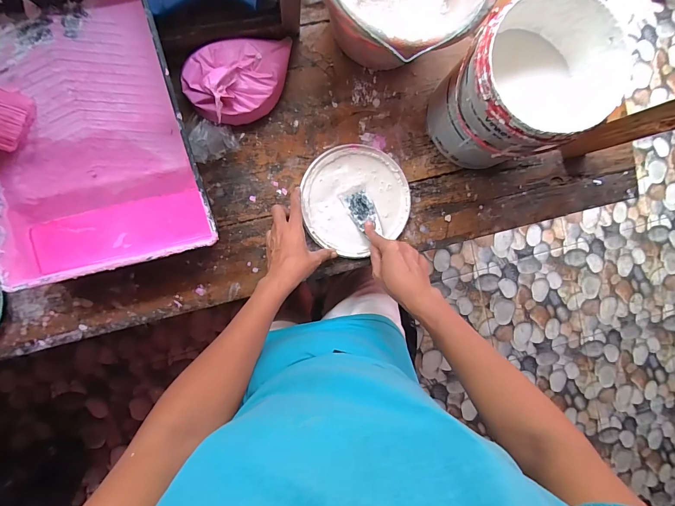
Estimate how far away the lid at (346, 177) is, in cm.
56.0
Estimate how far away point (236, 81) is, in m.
0.477
